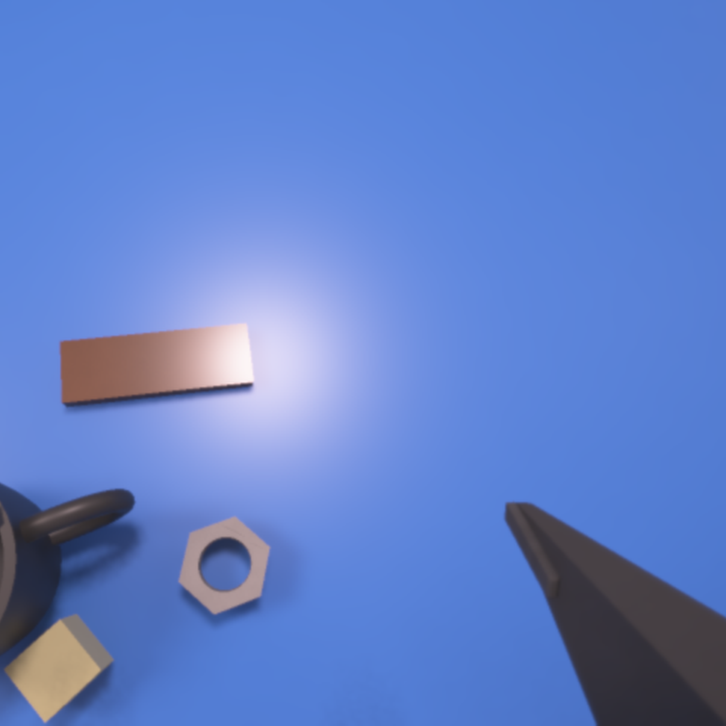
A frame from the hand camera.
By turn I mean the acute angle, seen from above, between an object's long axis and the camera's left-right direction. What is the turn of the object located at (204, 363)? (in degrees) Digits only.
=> 10
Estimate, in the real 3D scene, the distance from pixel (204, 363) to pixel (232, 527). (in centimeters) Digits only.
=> 8.7
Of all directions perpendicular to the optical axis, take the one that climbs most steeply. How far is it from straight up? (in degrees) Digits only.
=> 69
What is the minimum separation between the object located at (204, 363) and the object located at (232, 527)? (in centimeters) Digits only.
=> 6.9
